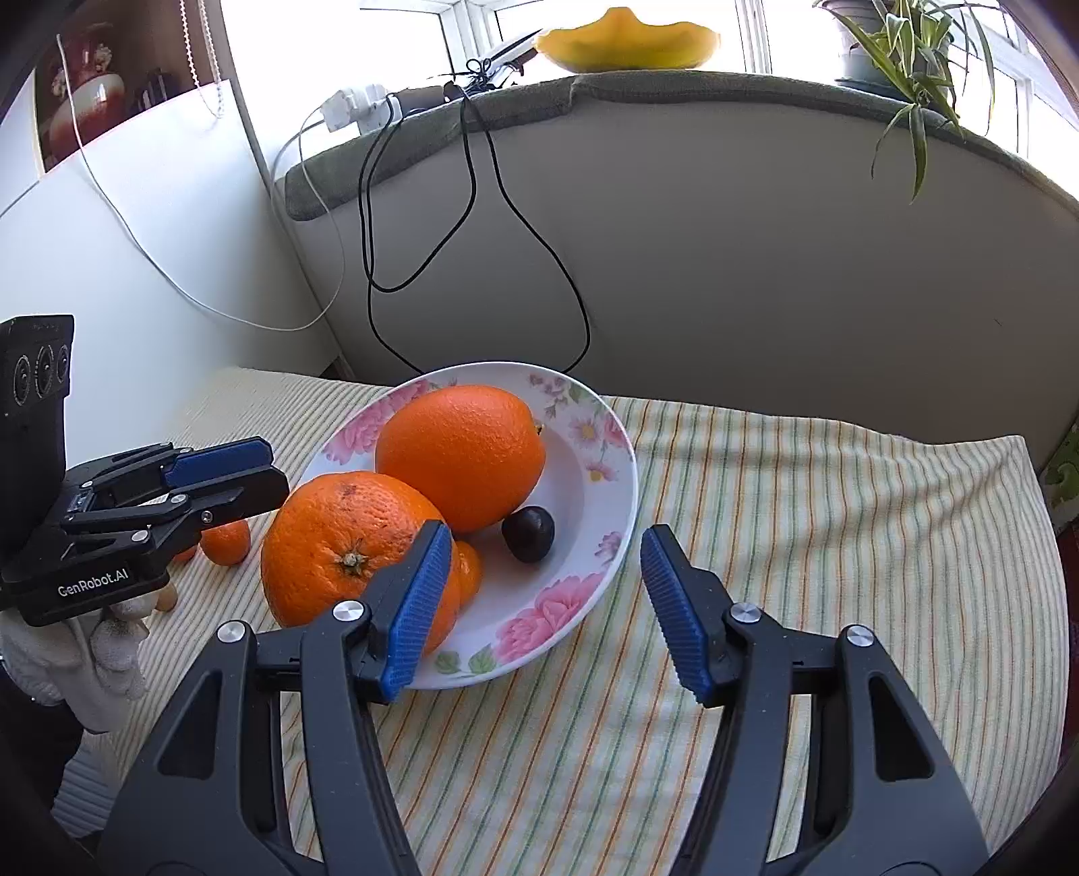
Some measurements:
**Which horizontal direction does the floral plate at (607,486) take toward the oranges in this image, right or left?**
left

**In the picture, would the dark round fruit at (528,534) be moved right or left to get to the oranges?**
left

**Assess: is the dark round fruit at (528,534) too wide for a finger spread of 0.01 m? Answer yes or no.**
yes

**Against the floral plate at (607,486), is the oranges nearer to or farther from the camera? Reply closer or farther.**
closer

